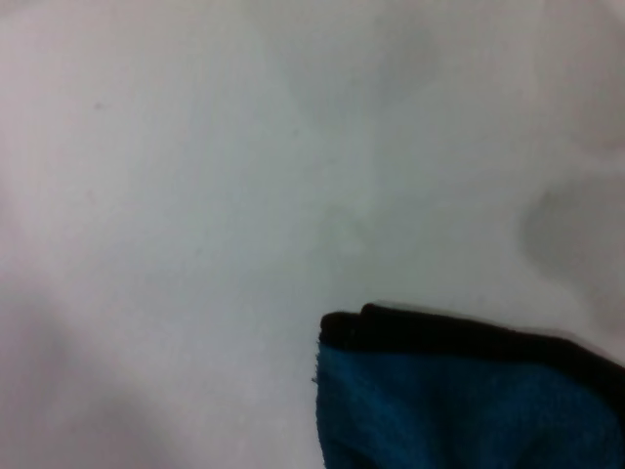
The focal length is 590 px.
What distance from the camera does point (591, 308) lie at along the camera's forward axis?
21.5 centimetres

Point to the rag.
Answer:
(460, 410)

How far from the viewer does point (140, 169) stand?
25.6 cm

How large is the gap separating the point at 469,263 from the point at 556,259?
0.100 ft

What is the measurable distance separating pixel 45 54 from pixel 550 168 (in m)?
0.22

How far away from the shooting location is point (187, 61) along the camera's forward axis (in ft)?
0.81

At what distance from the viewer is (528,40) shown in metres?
0.22

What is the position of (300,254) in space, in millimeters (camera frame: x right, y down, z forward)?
(-8, 8, 239)

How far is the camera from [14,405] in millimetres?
279

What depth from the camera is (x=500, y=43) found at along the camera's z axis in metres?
0.22

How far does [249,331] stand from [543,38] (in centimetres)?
16.0

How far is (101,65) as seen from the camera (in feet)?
0.85

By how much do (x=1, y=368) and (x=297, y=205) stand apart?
16.4 centimetres

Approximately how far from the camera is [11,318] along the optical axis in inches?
10.88

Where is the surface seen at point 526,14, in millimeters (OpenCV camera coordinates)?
(75, -80, 216)
